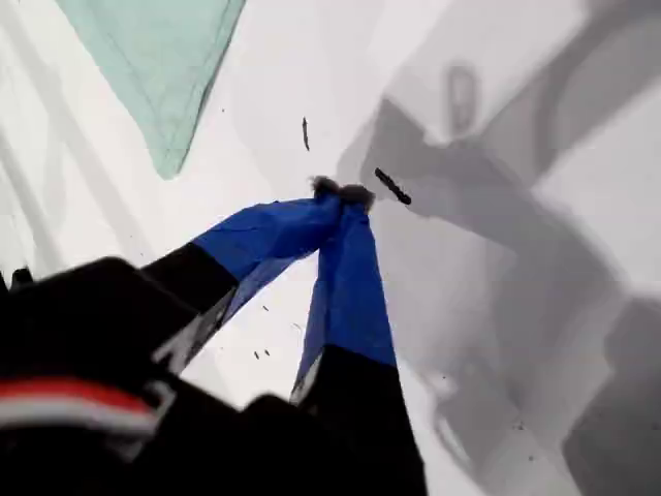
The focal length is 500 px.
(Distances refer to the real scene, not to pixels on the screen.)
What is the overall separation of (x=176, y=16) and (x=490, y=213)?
0.537ft

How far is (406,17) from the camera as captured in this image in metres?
0.145

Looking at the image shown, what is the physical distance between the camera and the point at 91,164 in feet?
1.168

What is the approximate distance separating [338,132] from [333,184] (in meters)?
0.019

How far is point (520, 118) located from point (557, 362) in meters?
0.069

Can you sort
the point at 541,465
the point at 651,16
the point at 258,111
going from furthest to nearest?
1. the point at 258,111
2. the point at 541,465
3. the point at 651,16

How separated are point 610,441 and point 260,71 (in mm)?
170

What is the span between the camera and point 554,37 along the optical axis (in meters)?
0.119

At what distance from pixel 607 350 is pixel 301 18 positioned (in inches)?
5.52

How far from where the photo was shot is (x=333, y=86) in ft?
0.568

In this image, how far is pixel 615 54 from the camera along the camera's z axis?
0.111 metres

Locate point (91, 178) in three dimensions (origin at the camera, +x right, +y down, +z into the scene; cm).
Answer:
(-16.8, -5.0, 36.3)

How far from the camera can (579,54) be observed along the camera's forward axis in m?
0.116

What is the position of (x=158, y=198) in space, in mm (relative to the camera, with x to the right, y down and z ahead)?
(-96, -28, 290)

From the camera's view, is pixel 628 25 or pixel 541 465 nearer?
pixel 628 25

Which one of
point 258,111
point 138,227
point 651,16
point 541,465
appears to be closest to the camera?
point 651,16

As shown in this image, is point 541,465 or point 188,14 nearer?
point 541,465

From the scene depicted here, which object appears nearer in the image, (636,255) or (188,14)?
(636,255)

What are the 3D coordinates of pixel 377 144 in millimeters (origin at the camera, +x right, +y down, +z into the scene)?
(16, -34, 166)

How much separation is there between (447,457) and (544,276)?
8.4 centimetres

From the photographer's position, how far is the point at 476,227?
149mm

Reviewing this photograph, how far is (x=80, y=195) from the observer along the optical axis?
1.286ft

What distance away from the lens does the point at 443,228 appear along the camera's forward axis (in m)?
0.157
